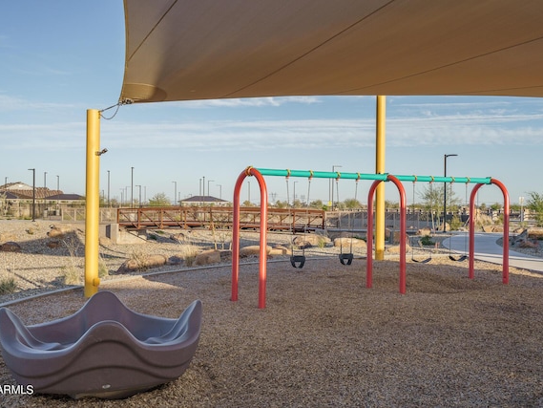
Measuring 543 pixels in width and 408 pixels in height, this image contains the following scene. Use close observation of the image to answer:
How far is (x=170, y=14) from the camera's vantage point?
471cm

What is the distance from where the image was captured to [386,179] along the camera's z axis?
825 cm

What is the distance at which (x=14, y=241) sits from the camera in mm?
21135

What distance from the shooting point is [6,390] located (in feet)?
11.9

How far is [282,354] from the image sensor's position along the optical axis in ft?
15.1

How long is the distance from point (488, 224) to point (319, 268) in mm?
25724

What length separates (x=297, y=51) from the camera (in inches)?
220

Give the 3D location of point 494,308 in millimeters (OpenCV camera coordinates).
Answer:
(2936, 1367, 6763)

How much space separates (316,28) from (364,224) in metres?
26.0

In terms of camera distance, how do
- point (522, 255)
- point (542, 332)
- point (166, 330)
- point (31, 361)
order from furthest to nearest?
point (522, 255) > point (542, 332) > point (166, 330) > point (31, 361)

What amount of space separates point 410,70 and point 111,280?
5690 millimetres

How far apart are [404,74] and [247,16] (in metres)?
2.51

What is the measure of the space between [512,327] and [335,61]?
3584mm

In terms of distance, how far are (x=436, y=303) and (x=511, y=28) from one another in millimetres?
3709

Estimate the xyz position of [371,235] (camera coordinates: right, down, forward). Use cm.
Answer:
(173, 54, 889)

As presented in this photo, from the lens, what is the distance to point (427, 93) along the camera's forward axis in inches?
305

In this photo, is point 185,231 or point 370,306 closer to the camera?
point 370,306

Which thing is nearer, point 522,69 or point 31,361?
point 31,361

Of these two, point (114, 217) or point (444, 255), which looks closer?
point (444, 255)

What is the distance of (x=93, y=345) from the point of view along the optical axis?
3204mm

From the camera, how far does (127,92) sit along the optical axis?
6.95 metres

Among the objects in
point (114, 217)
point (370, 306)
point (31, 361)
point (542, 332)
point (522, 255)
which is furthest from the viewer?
point (114, 217)

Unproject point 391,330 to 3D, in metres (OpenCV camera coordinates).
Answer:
(1.28, 1.34, 5.49)
